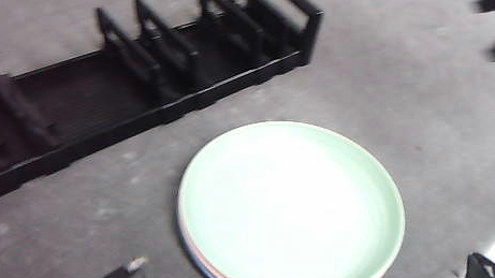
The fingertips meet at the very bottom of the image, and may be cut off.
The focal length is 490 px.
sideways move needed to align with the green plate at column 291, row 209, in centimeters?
1.7cm left
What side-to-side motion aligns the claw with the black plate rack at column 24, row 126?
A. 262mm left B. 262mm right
A. 262mm left
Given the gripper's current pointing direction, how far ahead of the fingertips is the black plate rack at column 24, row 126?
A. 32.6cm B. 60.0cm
A. 32.6cm
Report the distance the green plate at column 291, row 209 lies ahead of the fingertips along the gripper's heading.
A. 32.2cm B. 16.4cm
A. 32.2cm
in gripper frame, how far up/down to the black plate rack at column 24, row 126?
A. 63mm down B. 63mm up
A. 63mm down
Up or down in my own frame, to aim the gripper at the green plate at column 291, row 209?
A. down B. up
A. down
